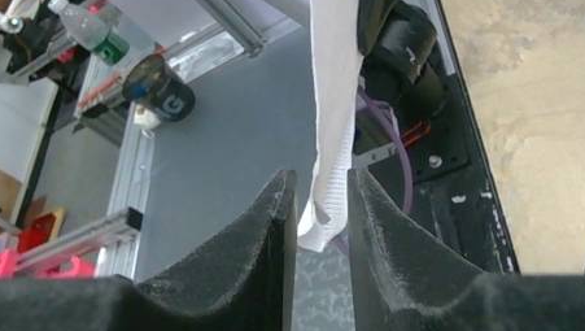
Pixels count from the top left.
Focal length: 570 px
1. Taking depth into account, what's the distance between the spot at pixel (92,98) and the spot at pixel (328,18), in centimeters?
Around 118.2 centimeters, point to point.
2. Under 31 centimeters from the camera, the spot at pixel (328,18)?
Yes
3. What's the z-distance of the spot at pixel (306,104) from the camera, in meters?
I'd say 0.772 meters.
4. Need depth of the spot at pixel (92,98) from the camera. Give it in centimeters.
126.1 centimeters or so.
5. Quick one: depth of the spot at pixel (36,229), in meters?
I'd say 2.675 meters.
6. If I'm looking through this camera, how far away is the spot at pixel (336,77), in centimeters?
It's roughly 17.4 centimeters from the lens.
